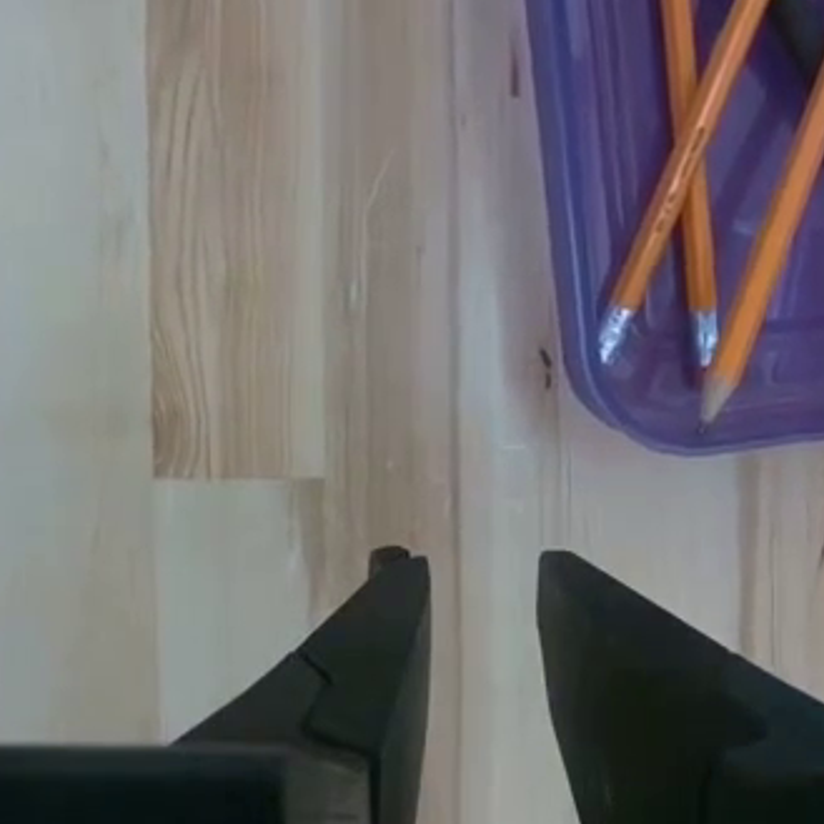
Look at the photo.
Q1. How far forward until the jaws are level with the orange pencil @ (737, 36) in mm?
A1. 124

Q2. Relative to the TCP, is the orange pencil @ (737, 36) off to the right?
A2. Yes

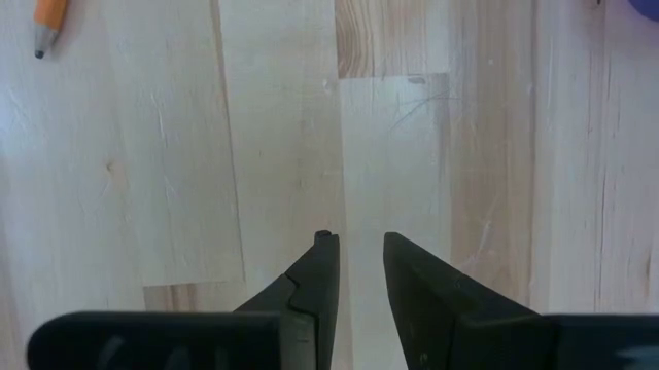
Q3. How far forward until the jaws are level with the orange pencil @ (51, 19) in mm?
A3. 39

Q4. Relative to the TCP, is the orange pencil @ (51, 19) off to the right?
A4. No

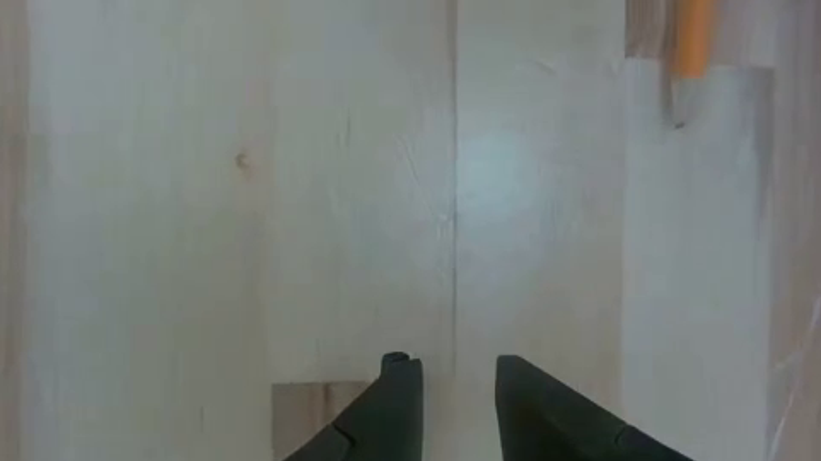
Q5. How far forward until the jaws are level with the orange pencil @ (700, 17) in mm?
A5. 61

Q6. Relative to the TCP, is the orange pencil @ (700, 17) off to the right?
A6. Yes

